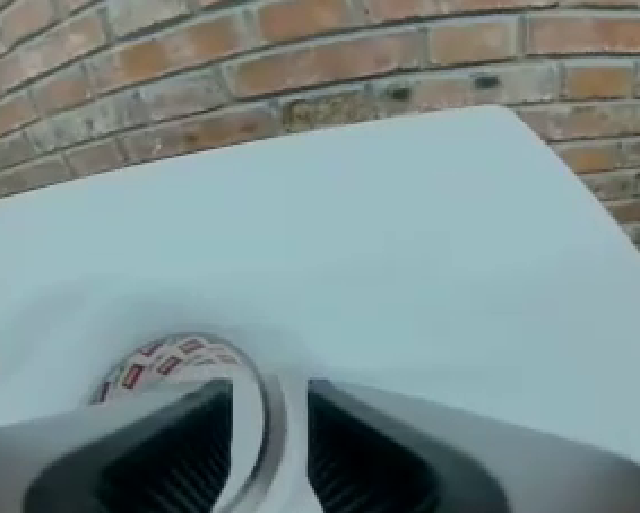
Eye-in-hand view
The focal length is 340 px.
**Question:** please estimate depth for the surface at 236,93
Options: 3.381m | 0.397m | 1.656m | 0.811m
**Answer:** 0.397m

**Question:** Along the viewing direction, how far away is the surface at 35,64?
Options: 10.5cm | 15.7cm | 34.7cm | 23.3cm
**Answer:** 34.7cm

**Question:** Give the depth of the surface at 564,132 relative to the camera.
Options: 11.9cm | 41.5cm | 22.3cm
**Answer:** 41.5cm

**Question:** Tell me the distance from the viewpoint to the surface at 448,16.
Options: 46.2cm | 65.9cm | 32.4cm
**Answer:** 32.4cm

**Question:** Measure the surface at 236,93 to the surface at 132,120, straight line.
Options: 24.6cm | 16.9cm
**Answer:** 16.9cm

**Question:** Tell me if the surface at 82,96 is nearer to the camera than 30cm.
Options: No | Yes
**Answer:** No

